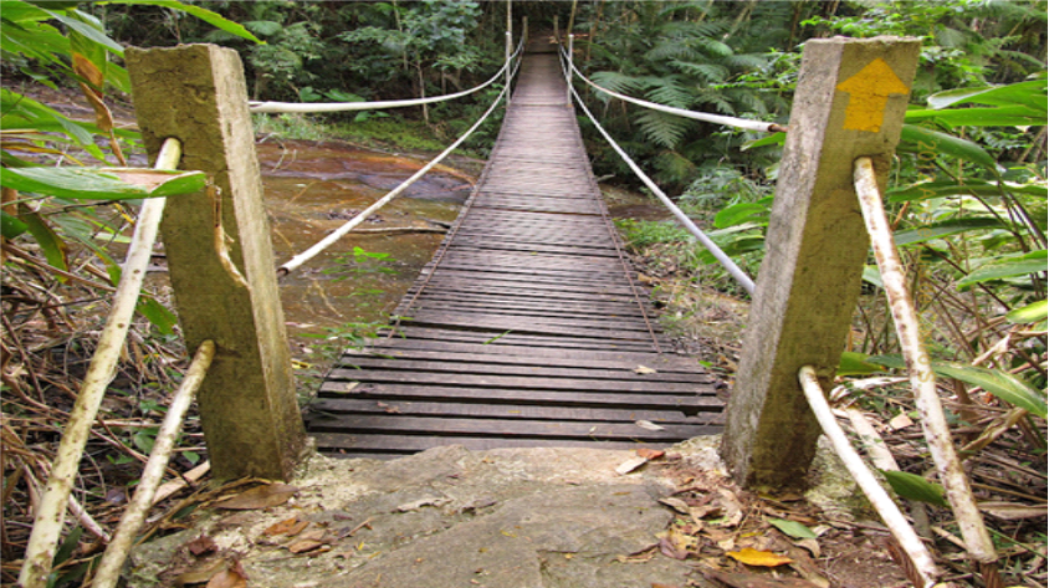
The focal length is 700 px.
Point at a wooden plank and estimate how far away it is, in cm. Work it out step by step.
Location: (505, 409)
Endpoints: (311, 405), (721, 417)
Size in pixels = sqrt((721 - 311)^2 + (417 - 405)^2) = 410 px
Actual size: about 102.5 cm
Depth = focal length * actual size / size in pixels = 700 * 102.5 / 410 = 175.0 cm
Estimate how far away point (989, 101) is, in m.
1.162
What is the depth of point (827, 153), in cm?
110.8
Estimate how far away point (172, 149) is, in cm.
110.6
